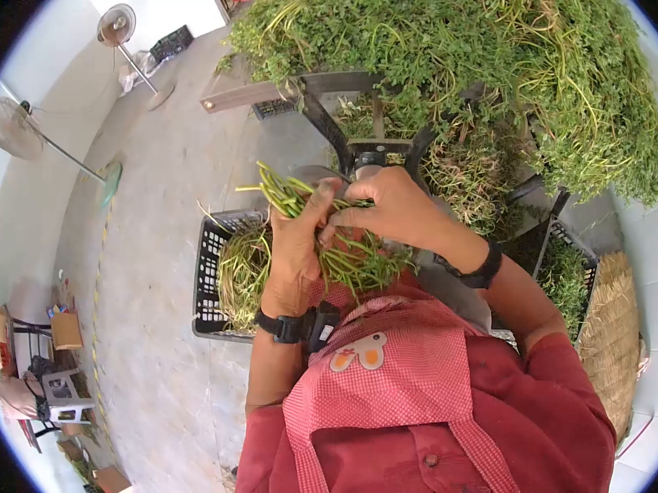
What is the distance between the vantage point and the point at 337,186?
273 mm

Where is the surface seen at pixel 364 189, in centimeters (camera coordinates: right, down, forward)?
(3.6, -5.8, 25.1)

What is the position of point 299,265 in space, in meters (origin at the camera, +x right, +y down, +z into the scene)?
(-0.032, 0.021, 0.275)

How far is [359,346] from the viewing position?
0.273m

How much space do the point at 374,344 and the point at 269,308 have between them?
0.421 ft

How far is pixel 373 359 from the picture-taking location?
0.238 meters

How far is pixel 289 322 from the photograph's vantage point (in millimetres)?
289

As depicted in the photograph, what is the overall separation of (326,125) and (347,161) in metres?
0.167

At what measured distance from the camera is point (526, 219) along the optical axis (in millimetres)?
1001

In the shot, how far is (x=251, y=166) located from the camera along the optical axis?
1301mm

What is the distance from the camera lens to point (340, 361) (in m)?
0.249

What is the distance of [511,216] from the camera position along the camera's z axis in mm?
1005

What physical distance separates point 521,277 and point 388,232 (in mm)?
168

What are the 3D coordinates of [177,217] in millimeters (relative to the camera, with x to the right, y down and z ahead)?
(-899, -172, 1305)

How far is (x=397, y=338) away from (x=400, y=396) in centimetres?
8.0

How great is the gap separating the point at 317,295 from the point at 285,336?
0.228ft

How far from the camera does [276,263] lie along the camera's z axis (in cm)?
28.0

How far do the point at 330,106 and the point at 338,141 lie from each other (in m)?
0.866
